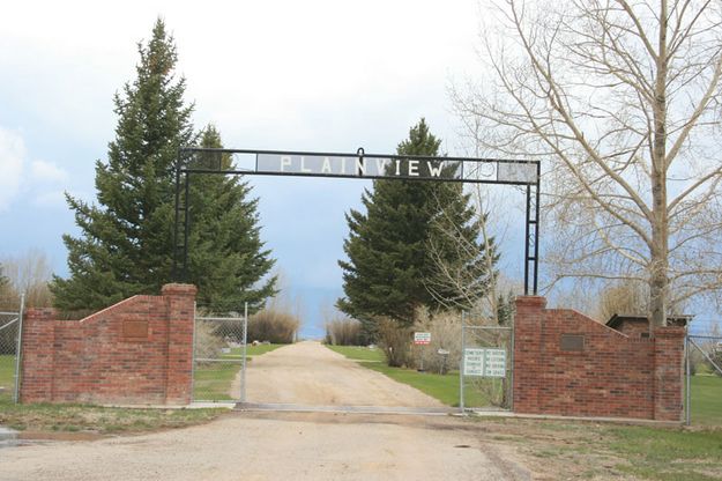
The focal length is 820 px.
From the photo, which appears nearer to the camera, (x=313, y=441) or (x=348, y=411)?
(x=313, y=441)

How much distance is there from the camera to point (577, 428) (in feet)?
54.0

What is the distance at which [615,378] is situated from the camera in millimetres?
18078

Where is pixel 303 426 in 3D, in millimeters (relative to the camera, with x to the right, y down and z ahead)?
(-1112, 3569, 15719)

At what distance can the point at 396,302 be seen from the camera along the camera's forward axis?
143 feet

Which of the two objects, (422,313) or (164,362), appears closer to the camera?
(164,362)

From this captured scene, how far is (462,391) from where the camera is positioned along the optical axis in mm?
18312

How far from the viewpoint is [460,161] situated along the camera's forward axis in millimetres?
19031

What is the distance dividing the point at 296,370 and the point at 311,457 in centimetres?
2413

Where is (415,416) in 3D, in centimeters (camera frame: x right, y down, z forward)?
(120, 388, 1798)

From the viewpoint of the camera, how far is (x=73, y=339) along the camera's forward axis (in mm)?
17703

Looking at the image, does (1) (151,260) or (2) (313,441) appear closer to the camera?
(2) (313,441)

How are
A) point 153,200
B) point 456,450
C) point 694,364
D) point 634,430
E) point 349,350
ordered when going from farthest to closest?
1. point 349,350
2. point 694,364
3. point 153,200
4. point 634,430
5. point 456,450

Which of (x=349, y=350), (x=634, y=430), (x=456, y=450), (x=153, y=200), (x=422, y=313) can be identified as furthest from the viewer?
(x=349, y=350)

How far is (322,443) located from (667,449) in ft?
19.1

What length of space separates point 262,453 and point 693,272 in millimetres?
10063

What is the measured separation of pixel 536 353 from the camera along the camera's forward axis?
18.1 meters

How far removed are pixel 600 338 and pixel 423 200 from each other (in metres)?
25.7

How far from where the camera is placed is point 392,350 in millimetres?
42969

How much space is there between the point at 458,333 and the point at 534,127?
1998 centimetres

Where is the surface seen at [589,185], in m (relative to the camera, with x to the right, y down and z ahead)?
(5.13, -1.23, 18.33)

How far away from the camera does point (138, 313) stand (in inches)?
706

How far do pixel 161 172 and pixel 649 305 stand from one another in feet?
62.3
